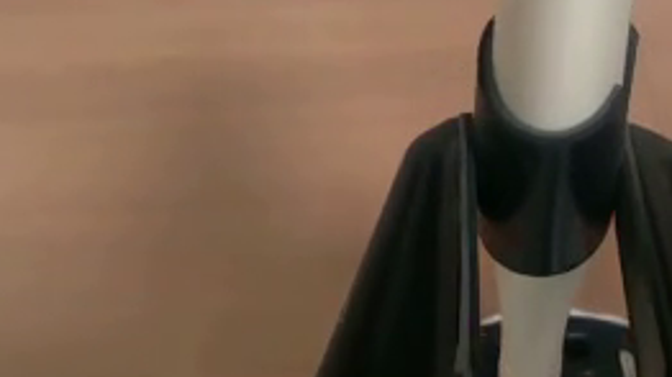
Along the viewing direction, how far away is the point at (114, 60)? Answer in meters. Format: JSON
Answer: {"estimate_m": 0.598}
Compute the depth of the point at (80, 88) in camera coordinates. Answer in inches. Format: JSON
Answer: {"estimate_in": 23.0}
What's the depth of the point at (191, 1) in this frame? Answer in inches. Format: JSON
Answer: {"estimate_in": 24.8}
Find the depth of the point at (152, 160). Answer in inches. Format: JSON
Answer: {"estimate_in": 21.5}
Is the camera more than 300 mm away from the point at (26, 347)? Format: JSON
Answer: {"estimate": true}
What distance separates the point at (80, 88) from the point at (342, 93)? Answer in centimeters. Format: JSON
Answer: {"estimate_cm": 17.0}
